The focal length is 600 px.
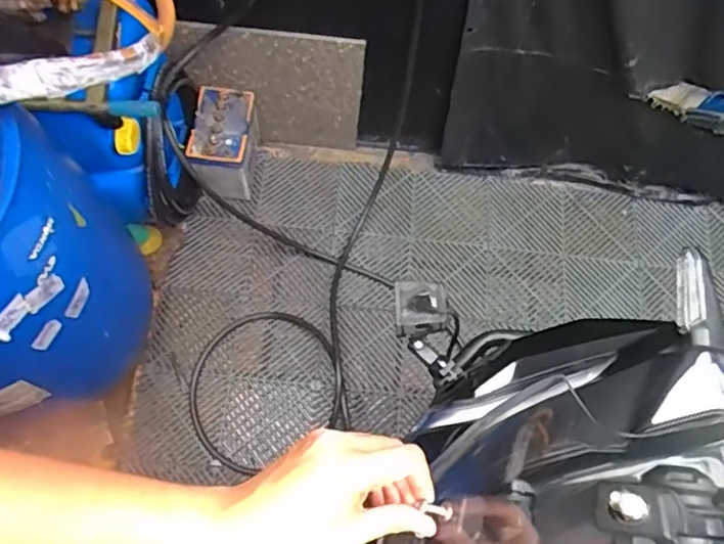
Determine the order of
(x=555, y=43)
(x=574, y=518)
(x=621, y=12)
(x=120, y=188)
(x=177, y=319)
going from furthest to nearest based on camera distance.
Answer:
1. (x=177, y=319)
2. (x=120, y=188)
3. (x=555, y=43)
4. (x=621, y=12)
5. (x=574, y=518)

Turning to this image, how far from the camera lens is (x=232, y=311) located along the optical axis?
1479 mm

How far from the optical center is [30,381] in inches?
37.77

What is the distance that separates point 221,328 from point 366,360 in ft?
1.189

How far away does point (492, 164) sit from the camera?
5.287 ft

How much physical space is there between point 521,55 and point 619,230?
61.0 cm

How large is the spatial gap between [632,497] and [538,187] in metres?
1.421

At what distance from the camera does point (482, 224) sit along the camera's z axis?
5.256ft

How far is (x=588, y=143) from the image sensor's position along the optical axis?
153.9cm

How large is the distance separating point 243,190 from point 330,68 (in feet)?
1.320

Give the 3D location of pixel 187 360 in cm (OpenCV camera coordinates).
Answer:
(-40.8, 20.7, 140.9)

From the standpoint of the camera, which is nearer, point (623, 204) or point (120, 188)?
point (120, 188)

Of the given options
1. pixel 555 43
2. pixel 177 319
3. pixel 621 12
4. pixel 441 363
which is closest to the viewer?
pixel 441 363

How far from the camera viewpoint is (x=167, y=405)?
1387 mm

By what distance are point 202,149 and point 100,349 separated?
532mm

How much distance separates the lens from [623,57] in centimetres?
114.5

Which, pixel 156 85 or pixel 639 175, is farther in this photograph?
pixel 639 175

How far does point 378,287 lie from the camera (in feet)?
4.991

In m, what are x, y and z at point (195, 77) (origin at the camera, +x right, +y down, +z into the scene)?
(-0.385, -0.452, 1.397)

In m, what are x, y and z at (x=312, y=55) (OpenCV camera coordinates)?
(-0.108, -0.473, 1.318)

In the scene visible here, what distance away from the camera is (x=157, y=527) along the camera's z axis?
36.9 centimetres

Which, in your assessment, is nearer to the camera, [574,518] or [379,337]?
[574,518]

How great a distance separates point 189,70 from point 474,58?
0.630 metres
